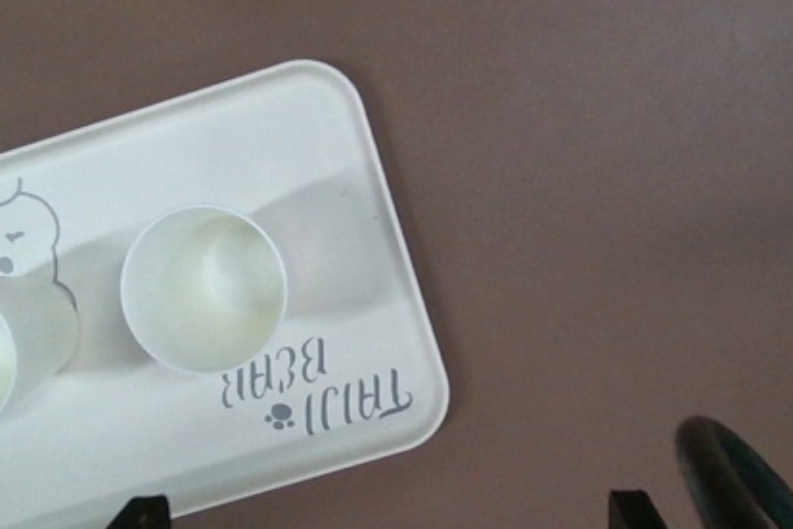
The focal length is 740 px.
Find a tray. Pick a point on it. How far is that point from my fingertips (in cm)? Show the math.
Where the fingertips would meet: pixel (388, 503), depth ≈ 16.4 cm
Tray: pixel (345, 391), depth ≈ 41.7 cm
Ahead = object depth - fingertip depth = 41.7 - 16.4 = 25.3 cm
Right of the fingertips ≈ -4.1 cm
Down from the fingertips ≈ 2.9 cm
Straight-line distance = √(ahead² + right² + down²) = √(25.3² + (-4.1)² + 2.9²) = 25.8 cm
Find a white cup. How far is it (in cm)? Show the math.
Position in the image: (205, 282)
Edges: (203, 206), (203, 372)
Apparent span = 372 - 206 = 166 px
Real span ≈ 8.6 cm
Distance = focal length × real span / apparent span = 740 × 8.6 / 166 = 38.3 cm
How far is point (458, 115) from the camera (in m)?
0.410
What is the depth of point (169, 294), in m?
0.389
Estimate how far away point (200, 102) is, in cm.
40.6
